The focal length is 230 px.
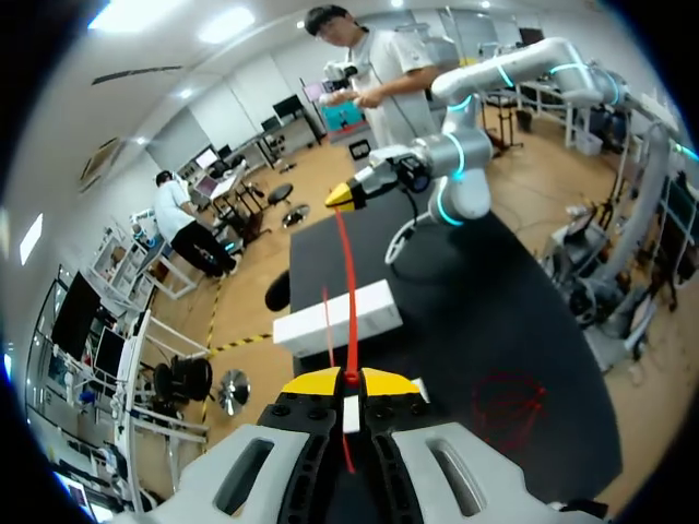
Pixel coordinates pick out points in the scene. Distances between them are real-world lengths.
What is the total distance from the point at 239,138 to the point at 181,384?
16.105 feet

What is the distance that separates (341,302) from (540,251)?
1.56m

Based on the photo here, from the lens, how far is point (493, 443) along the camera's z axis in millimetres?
286

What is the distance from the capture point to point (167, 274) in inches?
131.98

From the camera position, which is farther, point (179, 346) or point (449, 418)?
point (179, 346)

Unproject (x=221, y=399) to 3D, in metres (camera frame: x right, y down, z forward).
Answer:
(-1.044, 1.006, 1.380)

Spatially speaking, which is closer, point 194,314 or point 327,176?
point 194,314

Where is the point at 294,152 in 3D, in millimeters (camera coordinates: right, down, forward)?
(-1300, -2533, 4391)

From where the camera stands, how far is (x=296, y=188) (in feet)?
10.03

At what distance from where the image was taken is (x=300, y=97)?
12.152 ft

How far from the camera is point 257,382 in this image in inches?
56.36

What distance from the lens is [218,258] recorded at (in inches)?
84.85

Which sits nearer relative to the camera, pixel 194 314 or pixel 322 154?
pixel 194 314

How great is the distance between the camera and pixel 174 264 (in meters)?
3.48

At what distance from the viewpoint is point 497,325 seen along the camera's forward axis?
0.43 meters

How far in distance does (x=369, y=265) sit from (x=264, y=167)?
4.89 m

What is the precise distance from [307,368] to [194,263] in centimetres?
217.1
